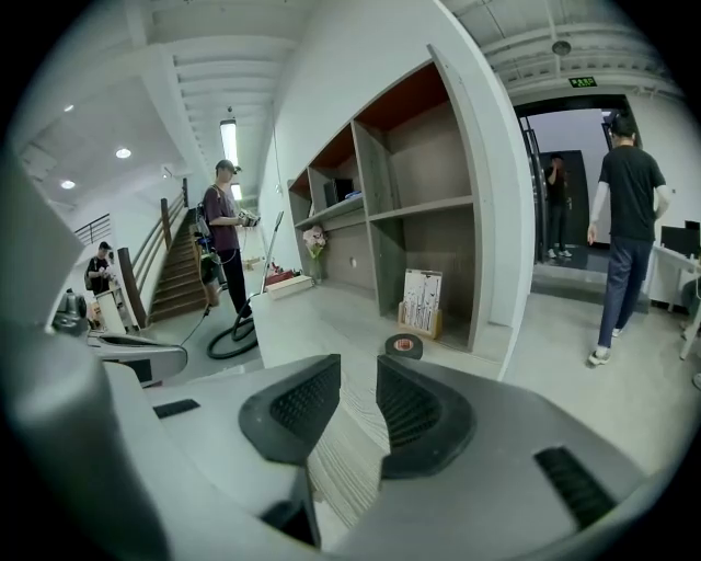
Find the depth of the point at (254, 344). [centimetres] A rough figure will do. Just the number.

109

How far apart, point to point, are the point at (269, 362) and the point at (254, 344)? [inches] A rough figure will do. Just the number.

40

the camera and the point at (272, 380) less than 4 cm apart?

No

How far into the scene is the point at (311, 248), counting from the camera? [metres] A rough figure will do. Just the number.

0.84

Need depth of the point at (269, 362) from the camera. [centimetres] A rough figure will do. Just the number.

32

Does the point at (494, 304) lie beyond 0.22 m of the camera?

Yes

